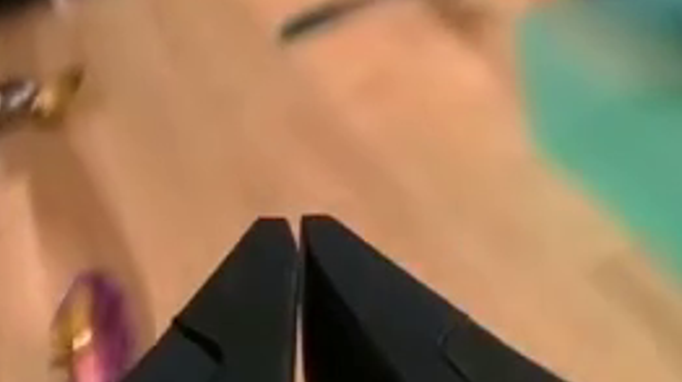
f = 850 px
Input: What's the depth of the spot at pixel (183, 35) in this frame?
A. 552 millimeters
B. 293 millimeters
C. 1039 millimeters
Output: A.
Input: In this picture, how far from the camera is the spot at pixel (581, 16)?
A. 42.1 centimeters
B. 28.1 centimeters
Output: A.
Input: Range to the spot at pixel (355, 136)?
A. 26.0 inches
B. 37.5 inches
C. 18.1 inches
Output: C.
